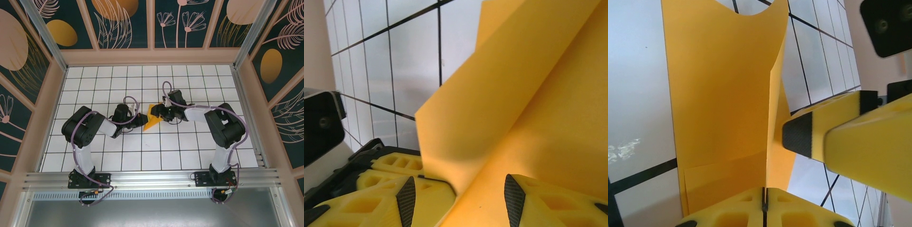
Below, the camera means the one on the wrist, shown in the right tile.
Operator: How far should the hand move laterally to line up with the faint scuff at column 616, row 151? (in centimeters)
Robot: 5.2 to the left
